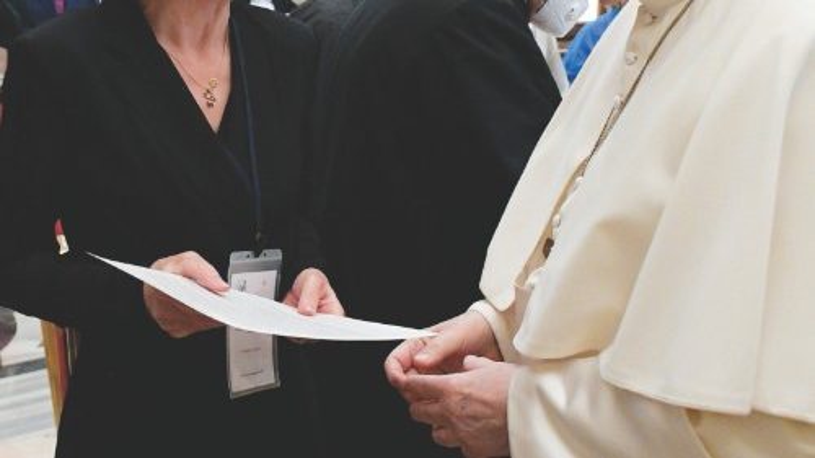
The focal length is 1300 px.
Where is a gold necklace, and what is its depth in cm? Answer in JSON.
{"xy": [211, 82], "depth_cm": 120.0}
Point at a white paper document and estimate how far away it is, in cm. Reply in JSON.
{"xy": [264, 310], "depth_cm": 103.2}
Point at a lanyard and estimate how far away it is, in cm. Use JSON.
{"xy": [250, 142], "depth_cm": 118.8}
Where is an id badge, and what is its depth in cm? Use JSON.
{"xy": [253, 344], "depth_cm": 117.6}
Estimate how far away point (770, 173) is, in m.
0.831
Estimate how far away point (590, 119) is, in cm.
106.6
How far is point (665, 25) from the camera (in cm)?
97.2
